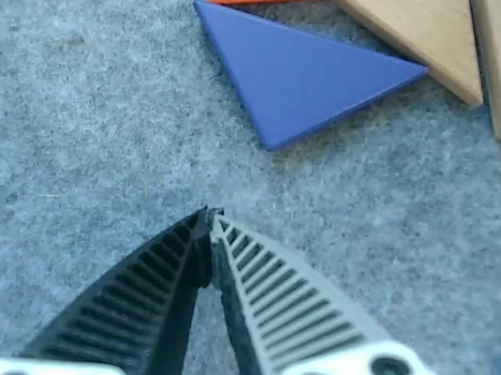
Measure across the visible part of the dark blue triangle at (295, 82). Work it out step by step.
Actual span: about 3.2 cm
Opposite edges: (276, 149), (311, 33)
Span in pixels = sqrt((311 - 276)^2 + (149 - 33)^2) = 121 px
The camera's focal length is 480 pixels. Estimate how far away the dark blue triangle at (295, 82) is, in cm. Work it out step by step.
Depth = focal length * actual span / span in pixels = 480 * 3.2 / 121 = 12.7 cm
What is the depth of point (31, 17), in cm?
14.6
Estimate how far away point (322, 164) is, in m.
0.133
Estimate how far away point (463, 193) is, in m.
0.128
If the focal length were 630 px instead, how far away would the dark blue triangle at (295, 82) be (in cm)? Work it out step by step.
Depth = focal length * actual span / span in pixels = 630 * 3.2 / 121 = 16.7 cm
